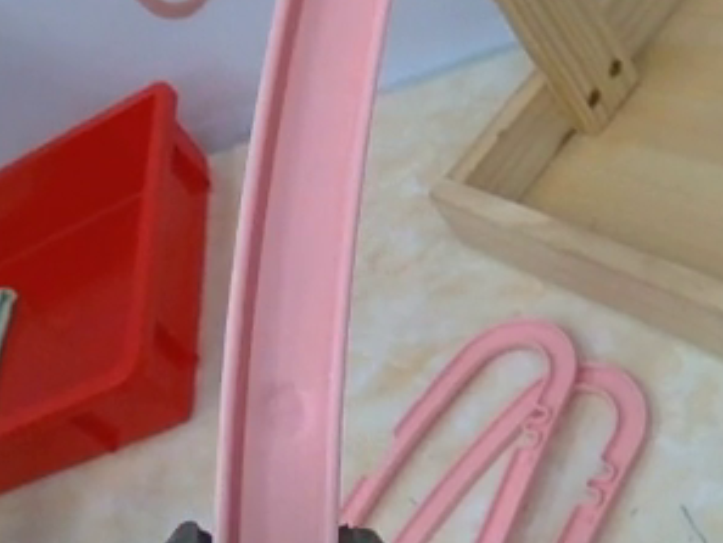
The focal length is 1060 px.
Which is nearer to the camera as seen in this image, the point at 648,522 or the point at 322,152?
the point at 322,152

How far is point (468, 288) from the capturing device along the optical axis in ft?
2.105

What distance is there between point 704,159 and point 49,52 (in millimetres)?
529

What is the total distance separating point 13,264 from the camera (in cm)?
92.8

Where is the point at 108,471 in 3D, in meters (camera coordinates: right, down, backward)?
(-0.176, 0.138, -0.712)

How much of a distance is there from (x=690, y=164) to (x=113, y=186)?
479mm

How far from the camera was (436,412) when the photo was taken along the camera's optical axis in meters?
0.594

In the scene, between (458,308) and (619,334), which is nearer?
(619,334)

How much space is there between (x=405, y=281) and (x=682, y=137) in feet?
0.602

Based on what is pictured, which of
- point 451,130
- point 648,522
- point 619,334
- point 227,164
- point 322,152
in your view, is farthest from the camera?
point 227,164

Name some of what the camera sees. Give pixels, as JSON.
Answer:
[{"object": "pink held hanger", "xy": [283, 293]}]

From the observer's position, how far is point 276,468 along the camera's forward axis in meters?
0.129

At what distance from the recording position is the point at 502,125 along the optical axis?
2.083 ft

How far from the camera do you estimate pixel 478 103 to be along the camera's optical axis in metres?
0.745

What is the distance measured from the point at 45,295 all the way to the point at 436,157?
36.1 cm

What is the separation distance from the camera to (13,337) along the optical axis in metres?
0.863

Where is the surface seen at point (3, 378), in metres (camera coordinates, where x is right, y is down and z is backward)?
(-0.290, 0.087, -0.836)

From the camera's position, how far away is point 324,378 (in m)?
0.132
